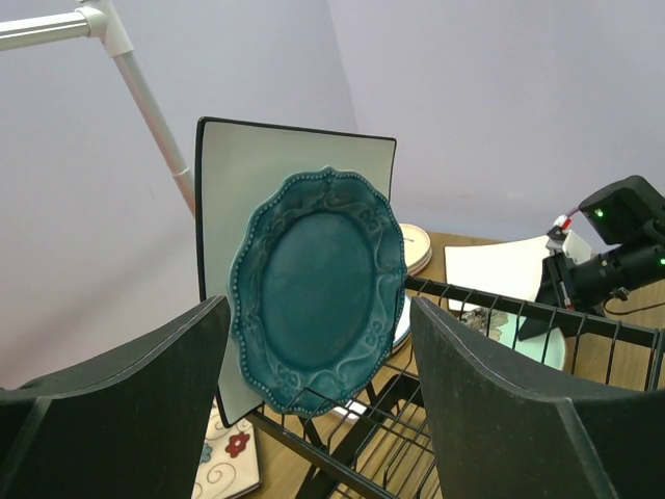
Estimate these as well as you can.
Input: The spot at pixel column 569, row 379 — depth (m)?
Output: 0.074
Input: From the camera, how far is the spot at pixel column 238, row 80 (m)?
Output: 0.736
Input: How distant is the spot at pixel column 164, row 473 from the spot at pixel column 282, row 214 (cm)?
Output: 21.7
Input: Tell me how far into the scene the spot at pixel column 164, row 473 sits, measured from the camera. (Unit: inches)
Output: 3.8
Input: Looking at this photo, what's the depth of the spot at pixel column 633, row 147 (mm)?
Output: 699
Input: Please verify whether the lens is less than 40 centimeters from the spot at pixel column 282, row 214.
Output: yes
